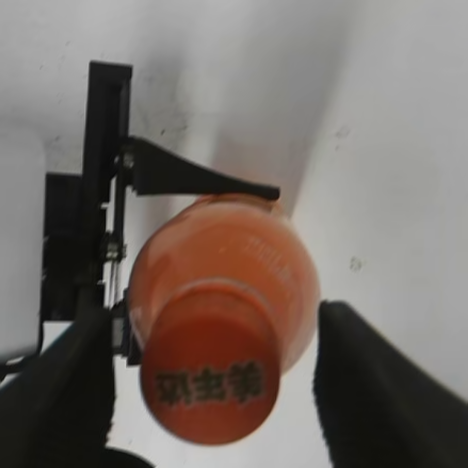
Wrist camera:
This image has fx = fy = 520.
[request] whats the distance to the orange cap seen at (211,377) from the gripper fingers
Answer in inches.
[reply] Around 0.9 inches, I'd say.
